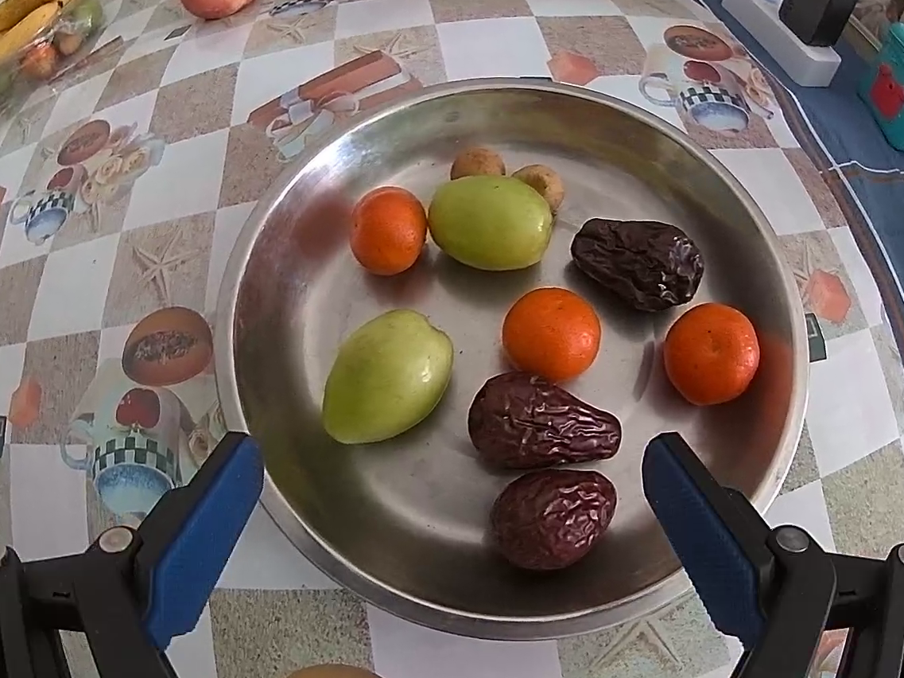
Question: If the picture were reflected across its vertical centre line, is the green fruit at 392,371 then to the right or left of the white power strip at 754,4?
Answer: right

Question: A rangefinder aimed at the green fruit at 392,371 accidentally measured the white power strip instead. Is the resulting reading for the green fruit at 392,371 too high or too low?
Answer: too high

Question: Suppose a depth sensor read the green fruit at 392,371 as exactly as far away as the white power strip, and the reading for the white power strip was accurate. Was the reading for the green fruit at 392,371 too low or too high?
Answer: too high

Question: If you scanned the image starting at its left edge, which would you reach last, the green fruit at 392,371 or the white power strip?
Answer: the white power strip

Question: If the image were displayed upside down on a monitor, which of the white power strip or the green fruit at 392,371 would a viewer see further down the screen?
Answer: the white power strip

